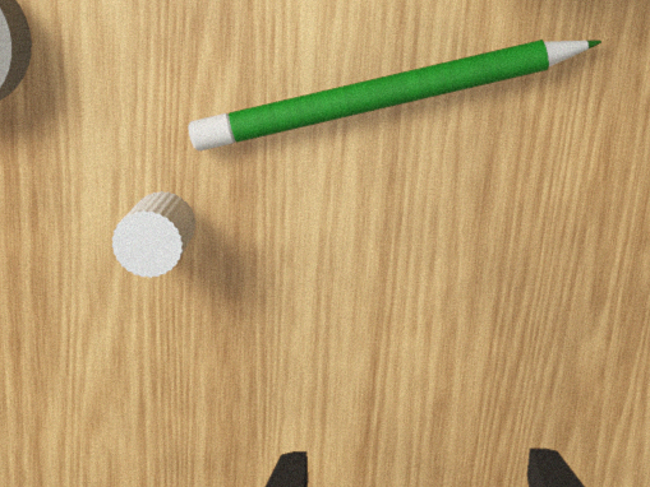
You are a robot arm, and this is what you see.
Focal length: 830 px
the surface at (470, 93) distance from the pen seen at (382, 92): 3.5 centimeters.
depth reading for the surface at (258, 223): 31.4 centimeters.
the pen seen at (382, 92) camera depth: 28.9 centimeters.
the cap seen at (153, 235) range from camera: 28.4 centimeters.
